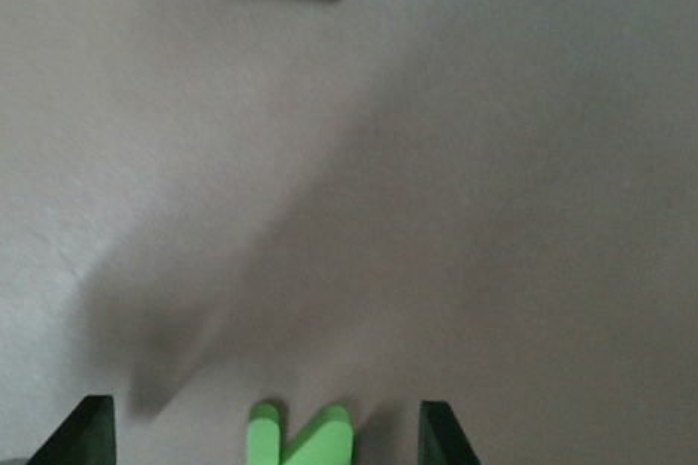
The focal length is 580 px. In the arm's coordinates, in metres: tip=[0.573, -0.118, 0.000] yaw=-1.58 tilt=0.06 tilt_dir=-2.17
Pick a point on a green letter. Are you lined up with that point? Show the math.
Green letter: at (319, 450)
Spot straight below the gripper: (266, 433)
Offset right in the image ≈ 0.015 m
Offset up in the image ≈ -0.005 m
Image right, in the arm's axes = (cos(yaw), sin(yaw)) = (cos(-1.58), sin(-1.58)) = (-0.009, -1.000)
Image up, in the arm's axes = (-sin(yaw), cos(yaw)) = (1.000, -0.009)
Move = offset right · image right + offset up · image up = 0.015 · (-0.009, -1.000) + (-0.005) · (1.000, -0.009) = (-0.005, -0.015) m
Goal = tip + move = (0.573, -0.118) + (-0.005, -0.015) = (0.568, -0.133) m
Distance to move = √((-0.005)² + (-0.015)²) = 0.016 m
Lined up (within 0.02 m)? 0.016 < 0.02, so yes
